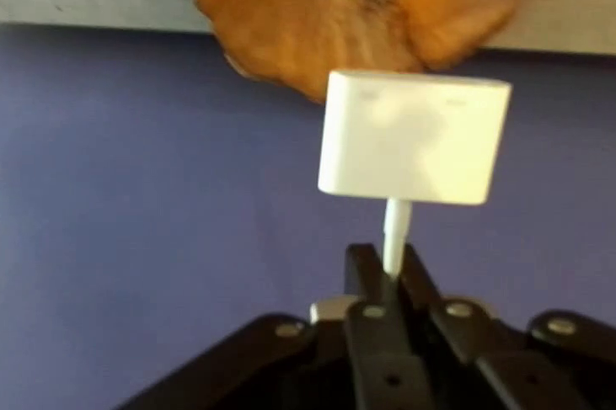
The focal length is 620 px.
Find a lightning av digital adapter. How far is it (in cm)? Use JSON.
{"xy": [415, 138], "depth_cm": 12.9}
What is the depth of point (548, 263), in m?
0.276
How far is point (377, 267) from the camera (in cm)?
15.2
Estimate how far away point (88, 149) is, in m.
0.385
